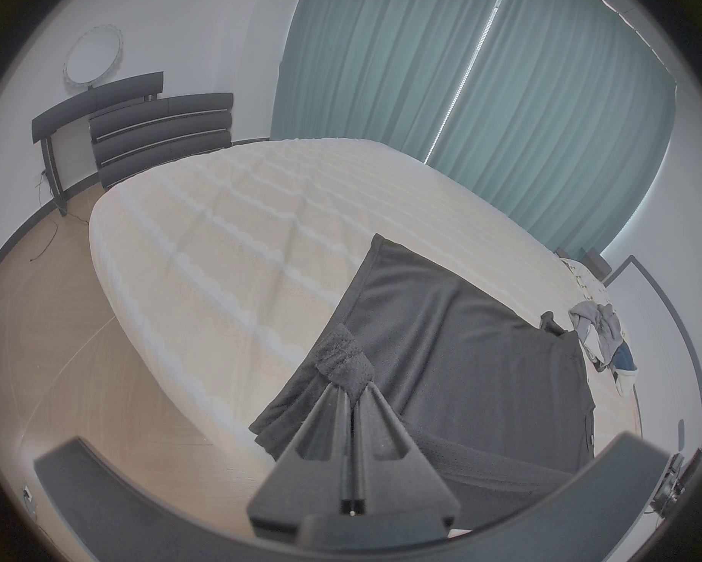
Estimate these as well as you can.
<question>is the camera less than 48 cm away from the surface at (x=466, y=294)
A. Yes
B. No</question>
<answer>A.</answer>
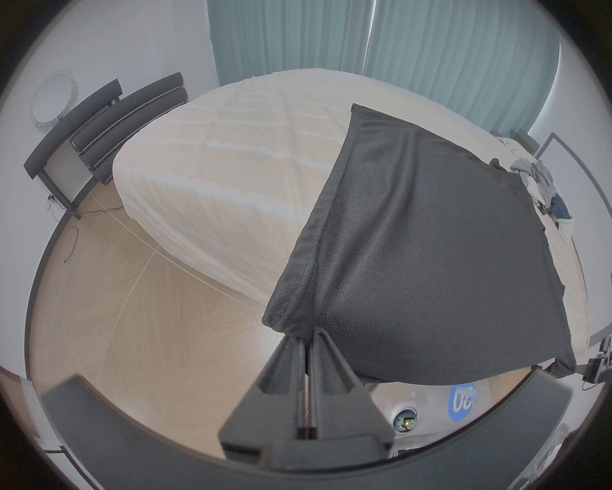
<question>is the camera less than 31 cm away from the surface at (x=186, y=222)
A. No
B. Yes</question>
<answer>B.</answer>
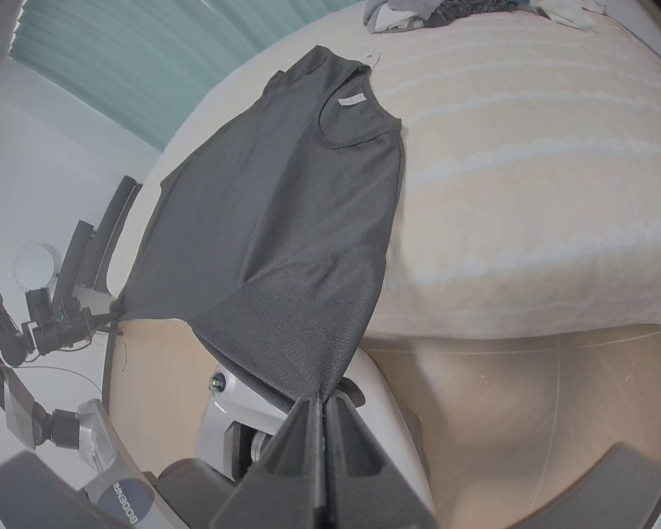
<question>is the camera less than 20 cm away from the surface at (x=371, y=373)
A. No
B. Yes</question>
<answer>A.</answer>
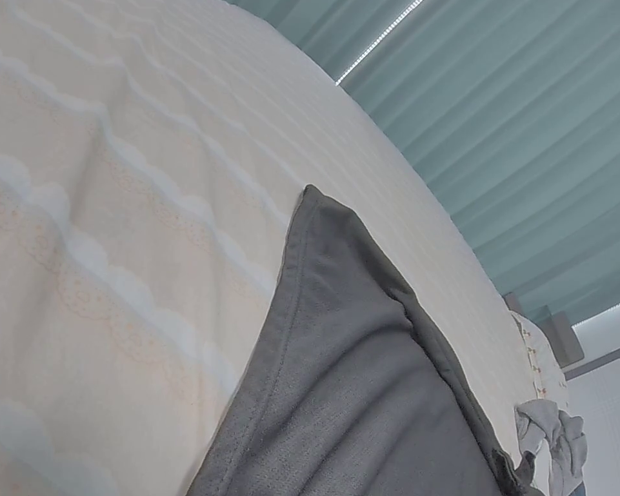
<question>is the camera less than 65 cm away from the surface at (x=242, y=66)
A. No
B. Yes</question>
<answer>B.</answer>
